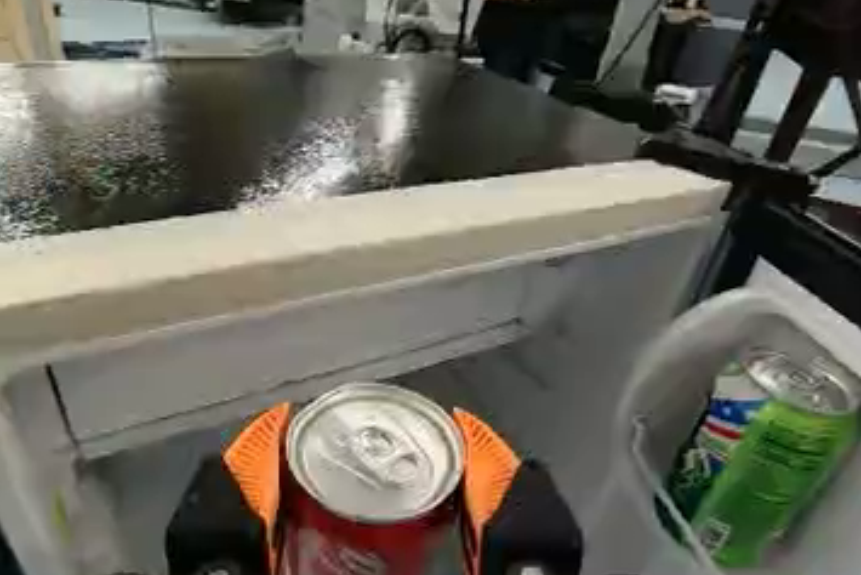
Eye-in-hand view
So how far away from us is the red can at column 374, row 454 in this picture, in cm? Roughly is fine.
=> 17
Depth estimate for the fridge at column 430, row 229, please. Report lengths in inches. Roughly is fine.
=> 10
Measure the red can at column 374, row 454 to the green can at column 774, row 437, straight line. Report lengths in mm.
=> 216
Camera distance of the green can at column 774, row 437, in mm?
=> 276
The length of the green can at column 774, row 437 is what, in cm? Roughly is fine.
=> 11
